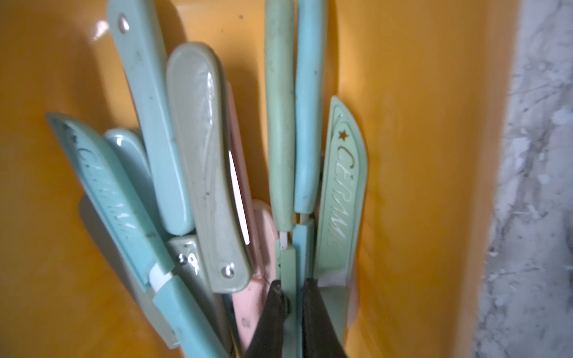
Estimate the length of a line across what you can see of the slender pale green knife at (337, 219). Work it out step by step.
Actual size ≈ 1.9 cm
Edges: (318, 217), (360, 222)
Size in the image = √((360 - 318)² + (222 - 217)²) = 42 px
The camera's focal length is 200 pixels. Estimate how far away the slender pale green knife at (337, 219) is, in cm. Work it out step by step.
Depth = focal length × actual size / size in the image = 200 × 1.9 / 42 = 9.0 cm
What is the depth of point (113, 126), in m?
0.097
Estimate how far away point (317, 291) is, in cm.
8.5
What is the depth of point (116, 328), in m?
0.109
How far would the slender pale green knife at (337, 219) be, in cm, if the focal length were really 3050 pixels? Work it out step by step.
Depth = focal length × actual size / size in the image = 3050 × 1.9 / 42 = 138.0 cm
